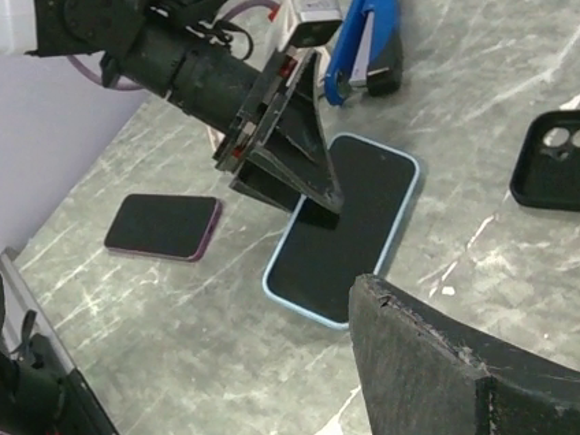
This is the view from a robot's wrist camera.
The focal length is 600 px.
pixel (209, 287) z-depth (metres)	0.542
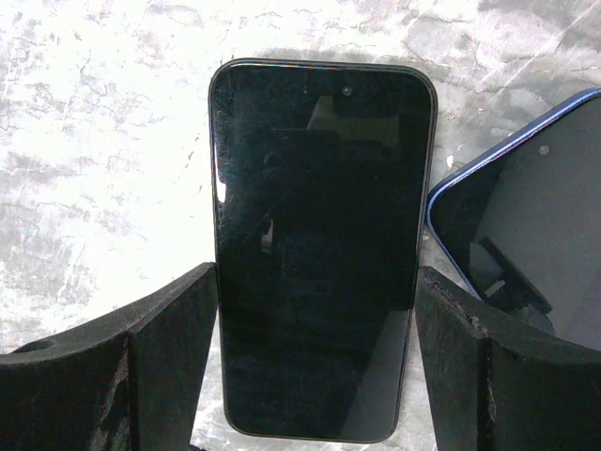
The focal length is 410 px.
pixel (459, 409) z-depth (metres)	0.094
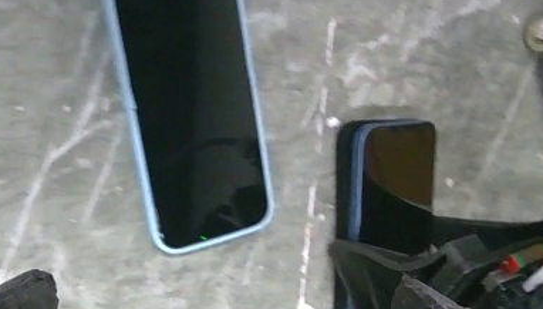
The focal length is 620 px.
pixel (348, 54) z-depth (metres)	0.397
